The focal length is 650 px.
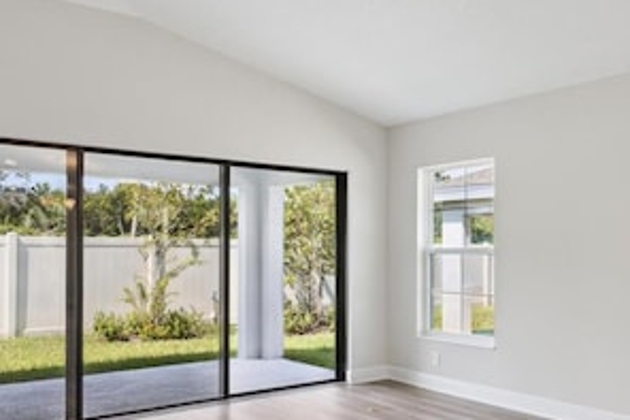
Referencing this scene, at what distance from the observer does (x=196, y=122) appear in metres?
5.32

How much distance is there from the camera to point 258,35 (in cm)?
499

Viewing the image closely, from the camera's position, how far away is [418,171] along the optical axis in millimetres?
6060

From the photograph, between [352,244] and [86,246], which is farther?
[352,244]

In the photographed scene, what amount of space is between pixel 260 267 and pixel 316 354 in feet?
3.39

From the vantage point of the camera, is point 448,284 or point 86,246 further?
point 448,284

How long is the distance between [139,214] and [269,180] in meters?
1.48

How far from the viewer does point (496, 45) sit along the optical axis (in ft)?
14.4

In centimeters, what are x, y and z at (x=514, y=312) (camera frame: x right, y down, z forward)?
(160, 82, 508)

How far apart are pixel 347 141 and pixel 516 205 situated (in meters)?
1.78

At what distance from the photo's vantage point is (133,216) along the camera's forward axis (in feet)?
17.0

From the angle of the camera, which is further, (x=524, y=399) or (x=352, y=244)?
(x=352, y=244)

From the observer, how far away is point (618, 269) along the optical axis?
4381mm

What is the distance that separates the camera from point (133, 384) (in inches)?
220

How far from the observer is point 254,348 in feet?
21.6

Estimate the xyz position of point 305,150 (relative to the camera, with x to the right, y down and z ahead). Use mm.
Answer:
(-75, -529, 5910)

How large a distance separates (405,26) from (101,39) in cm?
224

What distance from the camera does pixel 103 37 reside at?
492cm

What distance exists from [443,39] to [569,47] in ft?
2.68

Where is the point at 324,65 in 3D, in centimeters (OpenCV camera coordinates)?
(9, -116, 529)

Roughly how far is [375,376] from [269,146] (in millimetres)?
2449
